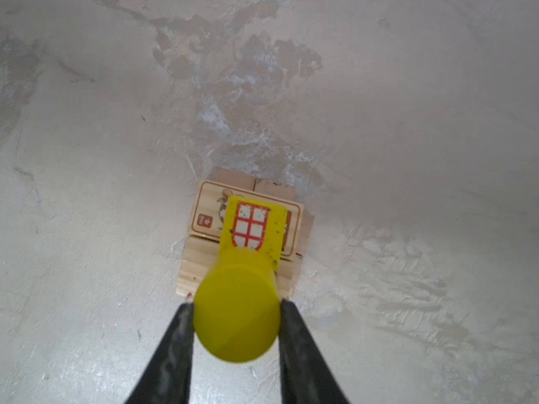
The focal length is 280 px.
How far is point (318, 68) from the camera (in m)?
0.209
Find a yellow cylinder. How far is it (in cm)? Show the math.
Location: (236, 299)
Edge pixels: (194, 305), (279, 305)
Apparent size = 279 - 194 = 85 px
Real size: about 2.8 cm
Depth = focal length * real size / apparent size = 280 * 2.8 / 85 = 9.2 cm
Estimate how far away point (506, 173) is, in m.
0.195
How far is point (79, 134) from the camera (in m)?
0.208
